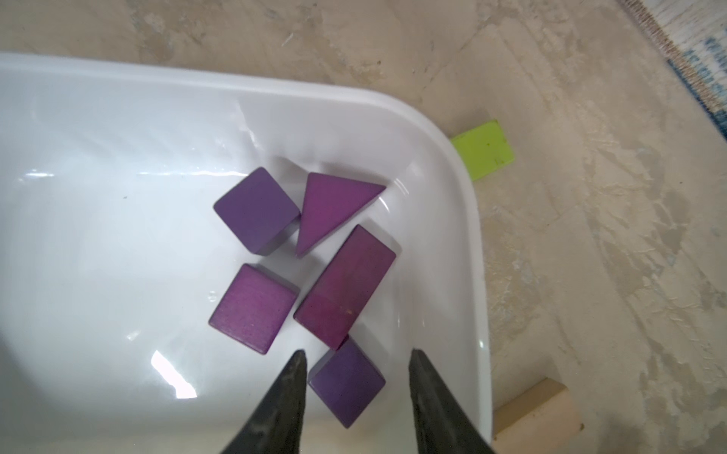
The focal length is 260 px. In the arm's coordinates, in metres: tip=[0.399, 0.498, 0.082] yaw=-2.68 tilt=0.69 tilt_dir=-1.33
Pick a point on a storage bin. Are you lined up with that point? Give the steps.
Storage bin: at (472, 220)
Going straight down, the gripper lands at: (346, 343)
Offset right in the image ~ 0.044 m
Offset up in the image ~ 0.054 m
Image right, in the arm's axes = (cos(yaw), sin(yaw)) = (cos(-2.68), sin(-2.68)) = (-0.895, -0.445)
Image up, in the arm's axes = (-sin(yaw), cos(yaw)) = (0.445, -0.895)
Move = offset right * image right + offset up * image up = 0.044 * (-0.895, -0.445) + 0.054 * (0.445, -0.895) = (-0.015, -0.068) m
New position = tip + move = (0.399, 0.498) + (-0.015, -0.068) = (0.384, 0.430) m
Length of the move = sqrt((-0.015)**2 + (-0.068)**2) = 0.070 m
Lined up (within 0.02 m)? 0.070 >= 0.02, so no
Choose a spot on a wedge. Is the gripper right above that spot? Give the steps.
Wedge: at (334, 204)
Going straight down, the gripper lands at: (346, 343)
Offset right in the image ~ -0.010 m
Offset up in the image ~ 0.068 m
Image right, in the arm's axes = (cos(yaw), sin(yaw)) = (cos(-2.68), sin(-2.68)) = (-0.895, -0.445)
Image up, in the arm's axes = (-sin(yaw), cos(yaw)) = (0.445, -0.895)
Move = offset right * image right + offset up * image up = -0.010 * (-0.895, -0.445) + 0.068 * (0.445, -0.895) = (0.039, -0.056) m
New position = tip + move = (0.399, 0.498) + (0.039, -0.056) = (0.438, 0.442) m
Length of the move = sqrt(0.039**2 + (-0.056)**2) = 0.068 m
Lined up (within 0.02 m)? 0.068 >= 0.02, so no
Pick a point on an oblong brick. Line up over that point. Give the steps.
Oblong brick: at (345, 283)
Going straight down, the gripper lands at: (346, 343)
Offset right in the image ~ -0.002 m
Offset up in the image ~ 0.030 m
Image right, in the arm's axes = (cos(yaw), sin(yaw)) = (cos(-2.68), sin(-2.68)) = (-0.895, -0.445)
Image up, in the arm's axes = (-sin(yaw), cos(yaw)) = (0.445, -0.895)
Move = offset right * image right + offset up * image up = -0.002 * (-0.895, -0.445) + 0.030 * (0.445, -0.895) = (0.015, -0.026) m
New position = tip + move = (0.399, 0.498) + (0.015, -0.026) = (0.414, 0.472) m
Length of the move = sqrt(0.015**2 + (-0.026)**2) = 0.030 m
Lined up already (within 0.02 m)? 0.030 >= 0.02, so no
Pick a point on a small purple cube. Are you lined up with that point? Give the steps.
Small purple cube: at (348, 383)
Going straight down, the gripper lands at: (346, 343)
Offset right in the image ~ 0.001 m
Offset up in the image ~ -0.018 m
Image right, in the arm's axes = (cos(yaw), sin(yaw)) = (cos(-2.68), sin(-2.68)) = (-0.895, -0.445)
Image up, in the arm's axes = (-sin(yaw), cos(yaw)) = (0.445, -0.895)
Move = offset right * image right + offset up * image up = 0.001 * (-0.895, -0.445) + (-0.018) * (0.445, -0.895) = (-0.009, 0.016) m
New position = tip + move = (0.399, 0.498) + (-0.009, 0.016) = (0.390, 0.514) m
Length of the move = sqrt((-0.009)**2 + 0.016**2) = 0.018 m
Lined up (within 0.02 m)? 0.018 < 0.02, so yes
